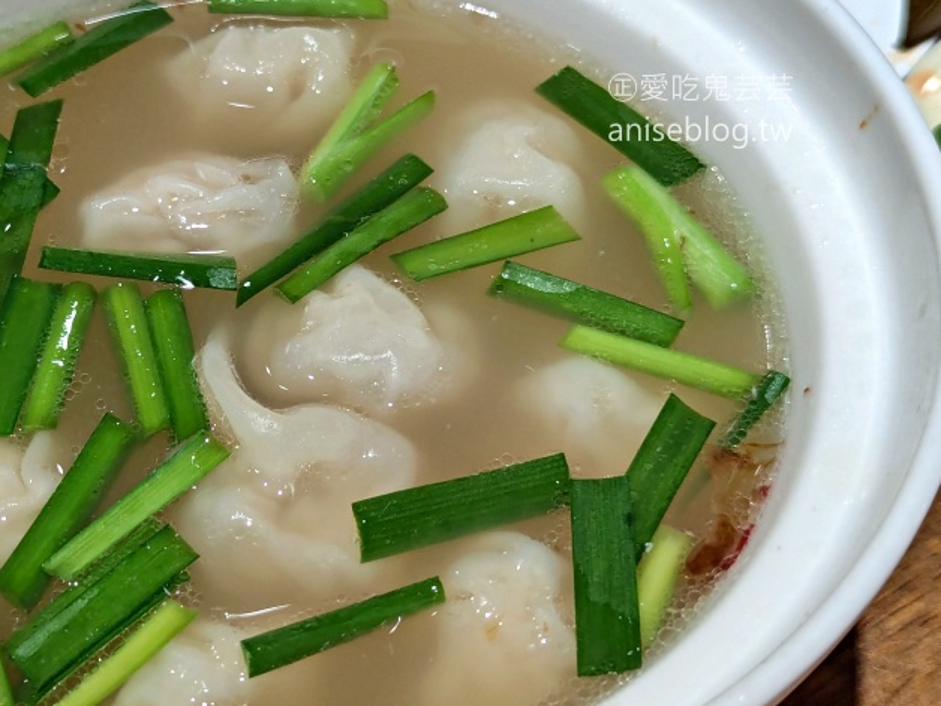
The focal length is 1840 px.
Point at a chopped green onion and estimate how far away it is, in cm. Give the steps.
Pixel: (459, 505)
Edges: (357, 534), (570, 477)
Apparent size = √((570 - 357)² + (534 - 477)²) = 220 px
True size ≈ 3.5 cm
Depth = focal length · true size / apparent size = 1840 · 3.5 / 220 = 29.3 cm
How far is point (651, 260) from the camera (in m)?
0.32
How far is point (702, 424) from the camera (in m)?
0.29
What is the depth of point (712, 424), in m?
0.29
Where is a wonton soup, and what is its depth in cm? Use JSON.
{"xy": [298, 388], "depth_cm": 31.4}
